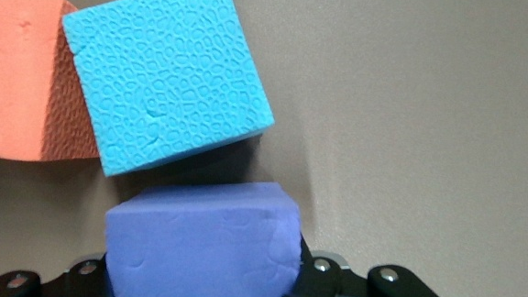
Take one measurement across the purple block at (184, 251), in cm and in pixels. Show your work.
Physical size ≈ 5.7 cm
Edges: (107, 251), (300, 251)
Apparent size = 300 - 107 = 193 px
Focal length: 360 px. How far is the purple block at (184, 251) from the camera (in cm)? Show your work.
Distance = focal length · physical size / apparent size = 360 · 5.7 / 193 = 10.6 cm
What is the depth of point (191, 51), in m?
0.121
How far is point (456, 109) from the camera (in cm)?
18.0
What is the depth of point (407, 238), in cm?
17.2
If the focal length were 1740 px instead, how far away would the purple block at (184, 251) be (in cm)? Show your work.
Distance = focal length · physical size / apparent size = 1740 · 5.7 / 193 = 51.4 cm
